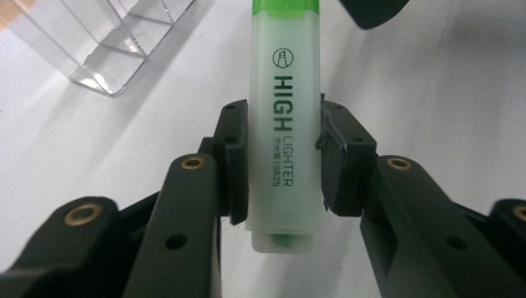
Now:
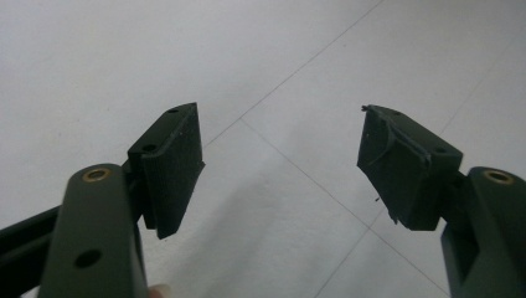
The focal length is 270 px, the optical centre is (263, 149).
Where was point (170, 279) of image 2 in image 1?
out of view
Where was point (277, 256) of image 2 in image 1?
out of view
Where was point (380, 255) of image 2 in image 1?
out of view
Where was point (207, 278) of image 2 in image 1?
out of view
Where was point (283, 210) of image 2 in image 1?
out of view
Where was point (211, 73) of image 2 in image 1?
out of view
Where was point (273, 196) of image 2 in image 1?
out of view
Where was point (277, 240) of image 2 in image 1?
out of view
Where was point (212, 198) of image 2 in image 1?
out of view
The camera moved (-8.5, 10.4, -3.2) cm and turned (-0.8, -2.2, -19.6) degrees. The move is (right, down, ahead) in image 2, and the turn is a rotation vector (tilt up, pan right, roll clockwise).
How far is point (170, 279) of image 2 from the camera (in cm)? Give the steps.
Match in image 1: out of view, so can't triangulate
Depth by eye ≈ 12.2 cm
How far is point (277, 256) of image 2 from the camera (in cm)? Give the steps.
Match in image 1: out of view, so can't triangulate
Depth by eye ≈ 12.7 cm
